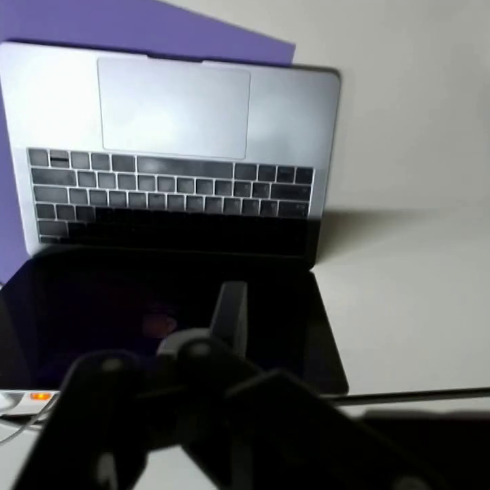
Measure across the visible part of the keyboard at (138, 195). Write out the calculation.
Physical span ≈ 27.7 cm
Opposite edges: (33, 195), (311, 195)
Span in pixels = 311 - 33 = 278 px
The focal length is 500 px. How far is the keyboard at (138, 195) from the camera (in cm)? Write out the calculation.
Depth = focal length * physical span / span in pixels = 500 * 27.7 / 278 = 49.8 cm
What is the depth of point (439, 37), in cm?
46.9
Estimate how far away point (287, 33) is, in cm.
45.5
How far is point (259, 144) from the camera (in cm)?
49.3
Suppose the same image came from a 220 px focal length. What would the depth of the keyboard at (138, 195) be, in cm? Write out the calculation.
Depth = focal length * physical span / span in pixels = 220 * 27.7 / 278 = 21.9 cm
